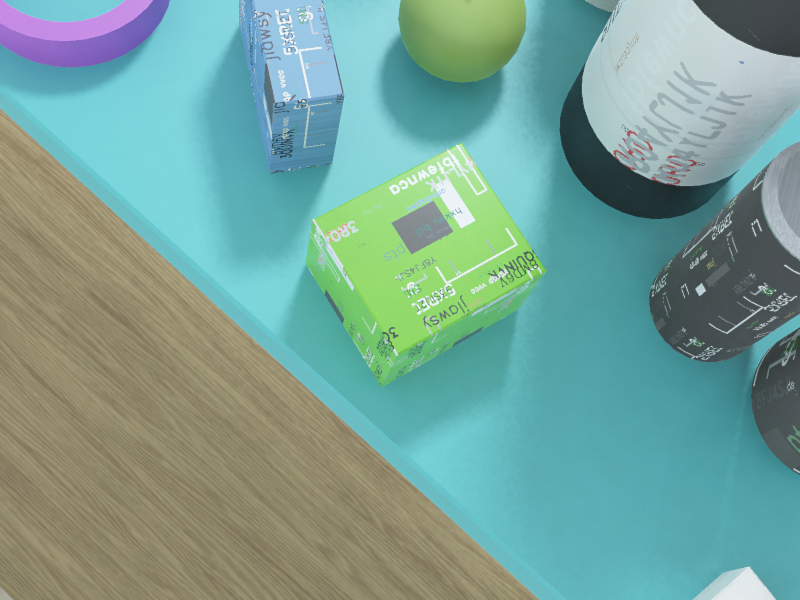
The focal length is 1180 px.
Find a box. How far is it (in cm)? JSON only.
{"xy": [421, 263], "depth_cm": 48.6}
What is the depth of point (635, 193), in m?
0.546
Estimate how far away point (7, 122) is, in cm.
149.2
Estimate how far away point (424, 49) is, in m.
0.541
